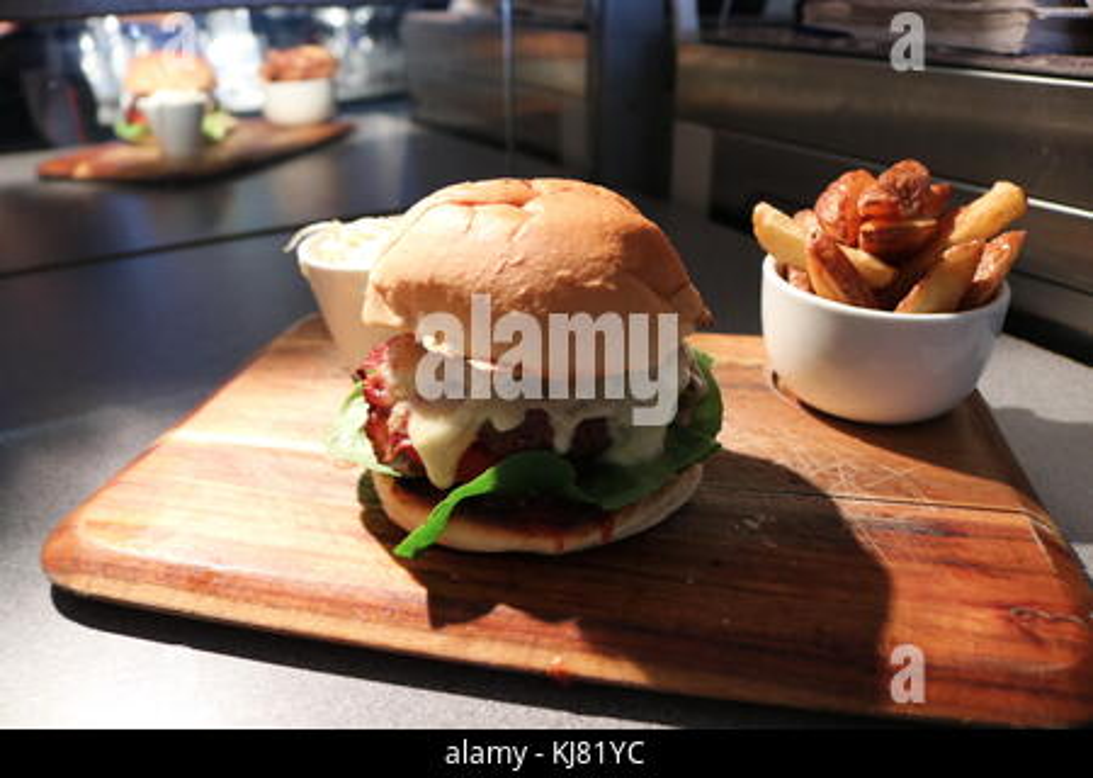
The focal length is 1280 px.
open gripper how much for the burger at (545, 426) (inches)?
4 inches

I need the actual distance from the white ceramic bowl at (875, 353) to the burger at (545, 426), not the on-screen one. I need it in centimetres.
14 centimetres

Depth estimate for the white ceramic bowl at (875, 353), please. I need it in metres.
0.47 metres

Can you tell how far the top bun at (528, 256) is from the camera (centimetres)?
40 centimetres

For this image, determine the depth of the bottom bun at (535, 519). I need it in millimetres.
417 millimetres

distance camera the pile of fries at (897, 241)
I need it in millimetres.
455 millimetres

